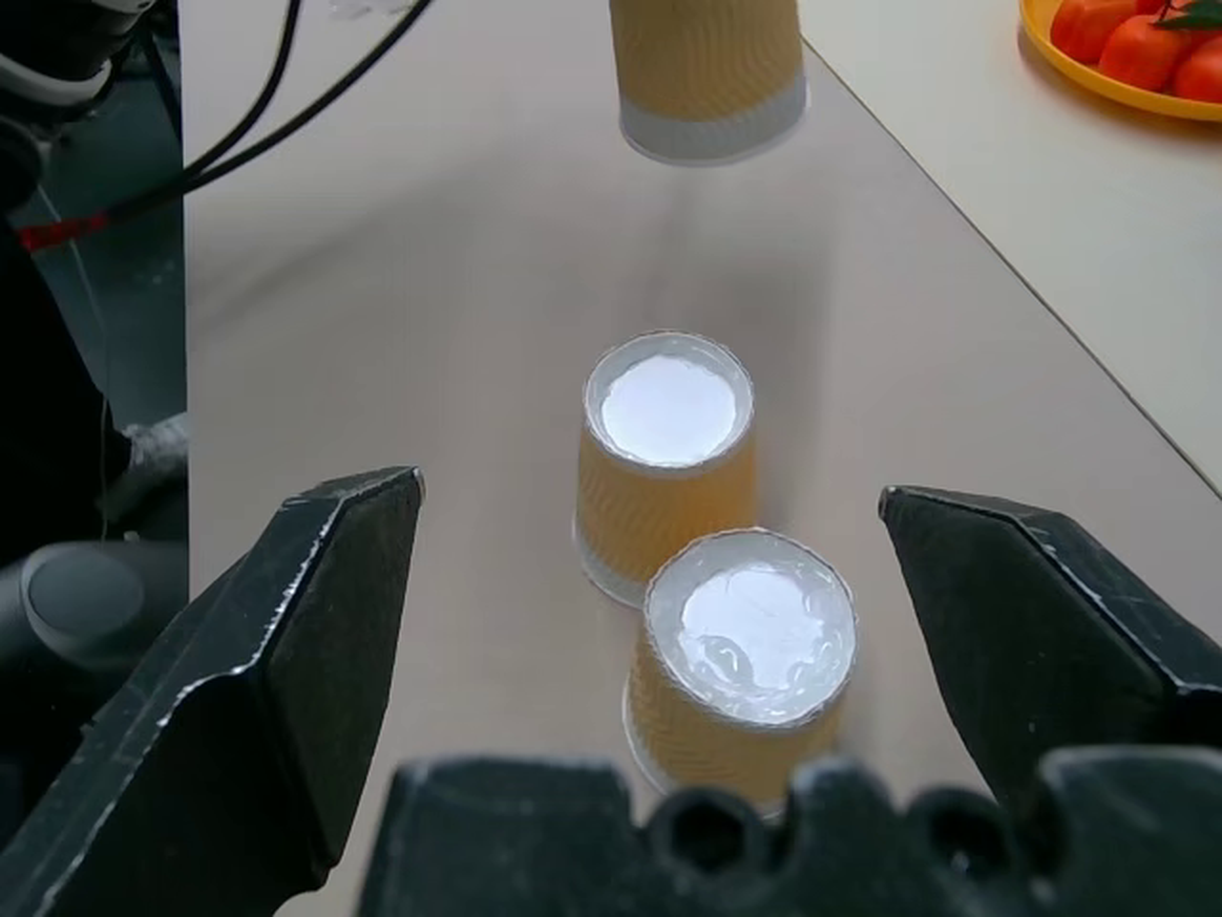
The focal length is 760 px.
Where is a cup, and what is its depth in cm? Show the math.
Pixel: (669, 430)
Edge pixels: (579, 469), (755, 469)
Apparent span = 755 - 579 = 176 px
Actual span: about 5.5 cm
Distance from the camera = focal length * actual span / apparent span = 760 * 5.5 / 176 = 23.8 cm
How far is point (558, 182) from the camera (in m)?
0.413
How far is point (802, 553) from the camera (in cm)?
19.7
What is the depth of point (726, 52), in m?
0.268
